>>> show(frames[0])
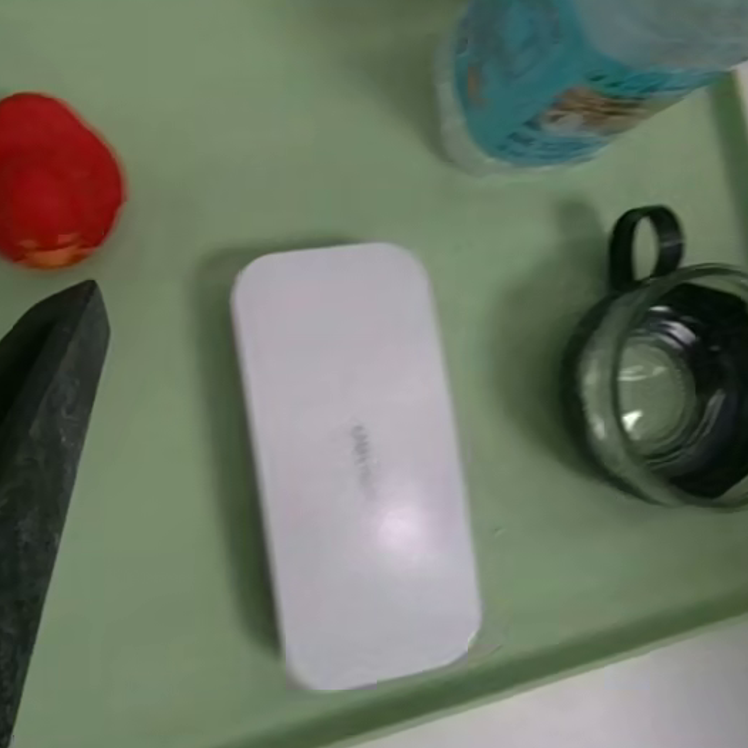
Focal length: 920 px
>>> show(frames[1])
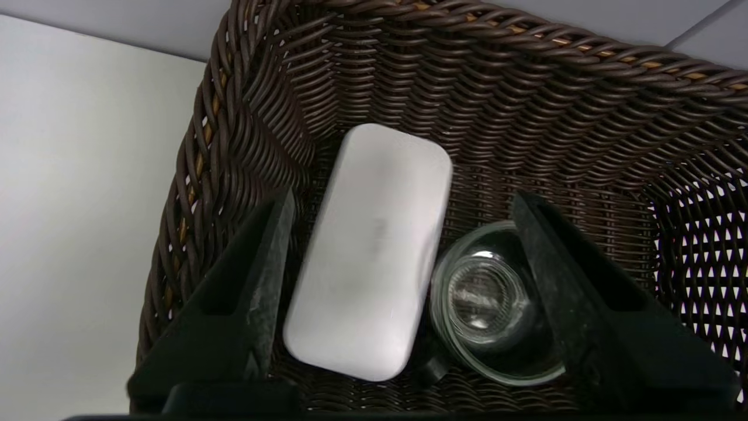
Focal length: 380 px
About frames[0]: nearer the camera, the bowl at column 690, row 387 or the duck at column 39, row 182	the duck
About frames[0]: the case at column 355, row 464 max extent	0.129 metres
